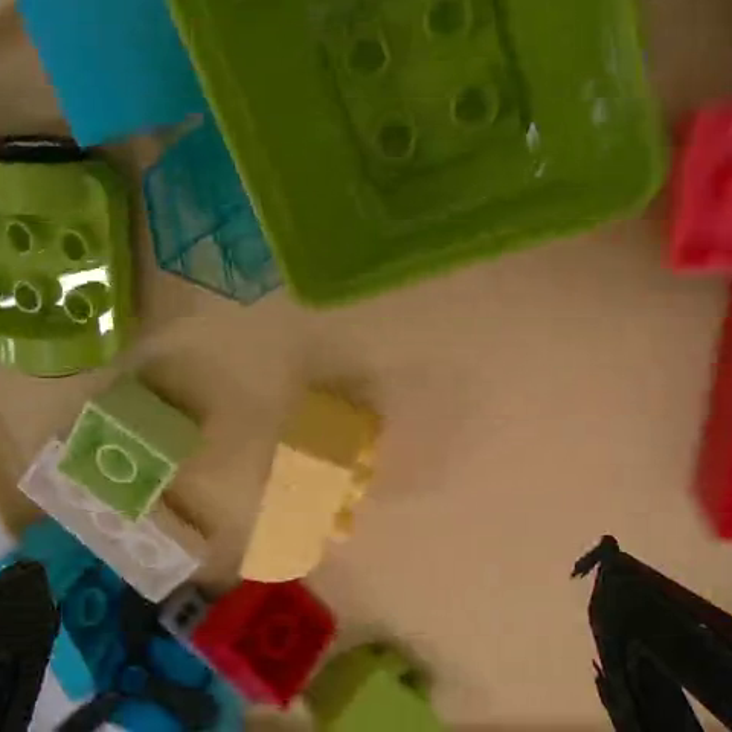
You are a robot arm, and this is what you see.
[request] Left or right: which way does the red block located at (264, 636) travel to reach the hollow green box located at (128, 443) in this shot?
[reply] Left.
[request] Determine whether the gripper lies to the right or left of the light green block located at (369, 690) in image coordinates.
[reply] Left.
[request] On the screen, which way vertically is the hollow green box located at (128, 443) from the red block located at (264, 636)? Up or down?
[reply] Up.
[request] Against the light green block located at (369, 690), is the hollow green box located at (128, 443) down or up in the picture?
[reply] Up.
